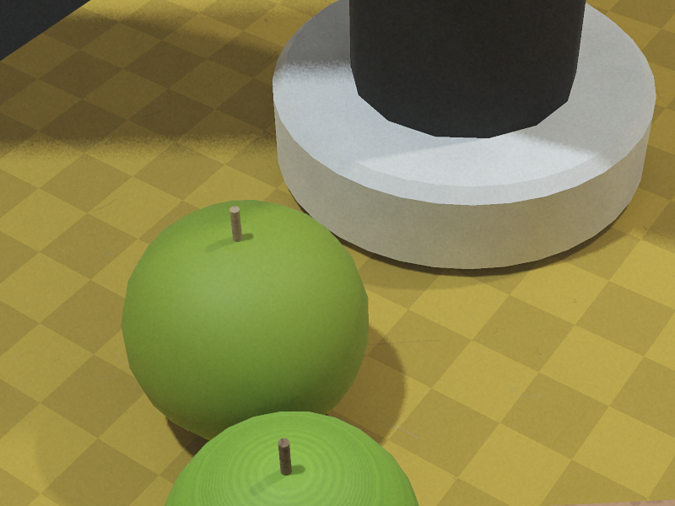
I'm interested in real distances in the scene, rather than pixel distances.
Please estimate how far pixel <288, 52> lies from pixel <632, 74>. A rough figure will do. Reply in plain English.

Estimated: 12 centimetres.

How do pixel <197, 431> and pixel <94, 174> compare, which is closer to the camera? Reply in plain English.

It looks like pixel <197, 431> is nearer.

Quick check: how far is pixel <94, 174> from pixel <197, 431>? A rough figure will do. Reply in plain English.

About 14 centimetres apart.

